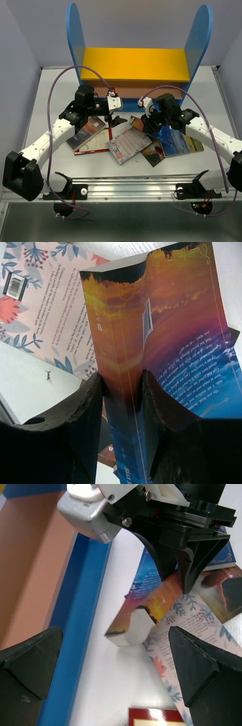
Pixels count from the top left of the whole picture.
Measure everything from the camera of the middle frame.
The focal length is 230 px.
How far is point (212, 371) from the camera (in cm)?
21.1
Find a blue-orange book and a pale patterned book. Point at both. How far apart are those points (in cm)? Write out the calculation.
Blue-orange book: pixel (171, 321), depth ~ 17.6 cm
Pale patterned book: pixel (38, 304), depth ~ 24.6 cm
Offset in the image plane ~ 13.3 cm
Depth offset = 24.6 - 17.6 = 7.0 cm
Straight-line distance = sqrt(offset in the image plane**2 + depth offset**2) = sqrt(13.3**2 + 7.0**2) = 15.0 cm
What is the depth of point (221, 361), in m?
0.218
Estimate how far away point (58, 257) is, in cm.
23.5
